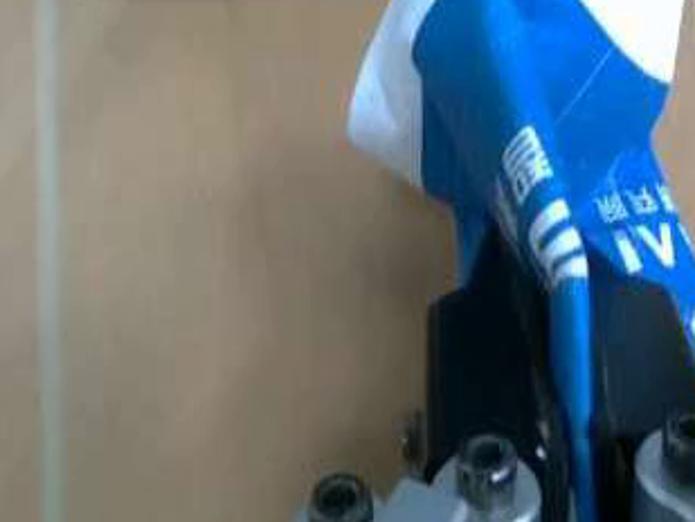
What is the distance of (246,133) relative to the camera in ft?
0.70

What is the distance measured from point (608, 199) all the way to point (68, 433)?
0.468 feet

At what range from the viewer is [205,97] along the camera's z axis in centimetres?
21.9

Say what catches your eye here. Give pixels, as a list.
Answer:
- blue-white packet (554, 102)

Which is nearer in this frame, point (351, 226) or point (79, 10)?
point (351, 226)

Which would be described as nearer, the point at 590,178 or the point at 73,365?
the point at 590,178

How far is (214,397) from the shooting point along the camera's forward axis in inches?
7.55

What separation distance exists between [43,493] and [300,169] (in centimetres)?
8.9

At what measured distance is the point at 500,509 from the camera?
3.47 inches

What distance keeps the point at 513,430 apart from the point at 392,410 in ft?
0.27

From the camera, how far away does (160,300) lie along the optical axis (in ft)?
0.67

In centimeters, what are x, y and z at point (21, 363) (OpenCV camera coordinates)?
(-8.5, 2.0, 20.7)

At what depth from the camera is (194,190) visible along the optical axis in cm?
21.1

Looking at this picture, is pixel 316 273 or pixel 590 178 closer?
pixel 590 178

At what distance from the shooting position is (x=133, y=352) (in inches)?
7.89

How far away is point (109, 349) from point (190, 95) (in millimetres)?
59

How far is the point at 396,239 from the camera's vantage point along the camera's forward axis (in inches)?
7.59

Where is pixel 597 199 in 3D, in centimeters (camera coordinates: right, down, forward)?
(4.6, -0.9, 12.9)
